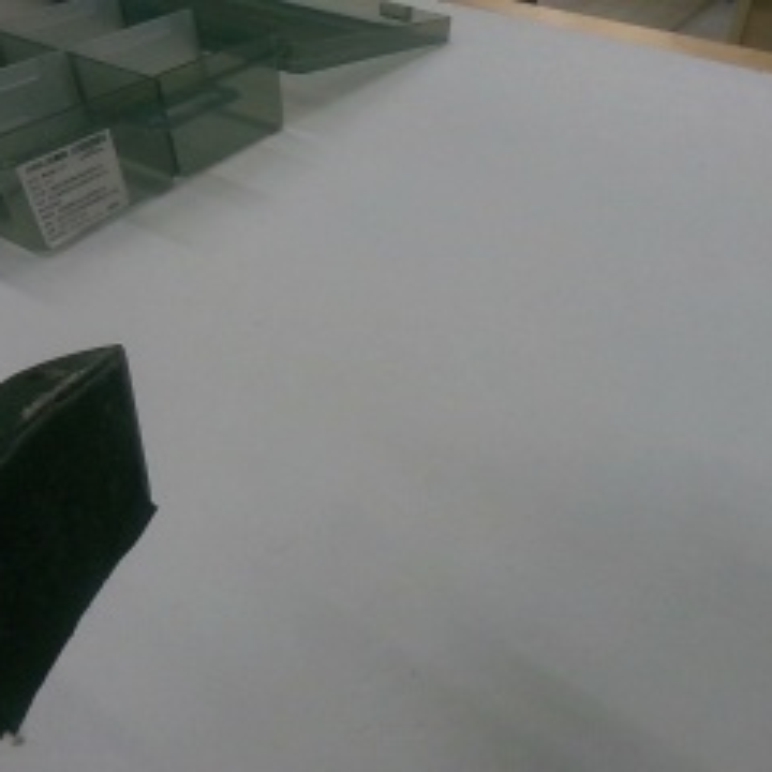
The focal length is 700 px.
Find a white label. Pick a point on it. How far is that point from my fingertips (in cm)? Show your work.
Where the fingertips would meet: at (494, 426), depth ≈ 11.2 cm
White label: at (72, 178), depth ≈ 22.8 cm
Forward = object depth − fingertip depth = 22.8 − 11.2 = 11.6 cm
Right of the fingertips ≈ -12.9 cm
Down from the fingertips ≈ -7.4 cm
Straight-line distance = √(forward² + right² + down²) = √(11.6² + (-12.9)² + (-7.4)²) = 18.9 cm
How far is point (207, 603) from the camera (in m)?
0.147
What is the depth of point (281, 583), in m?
0.151
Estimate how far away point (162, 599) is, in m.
0.147
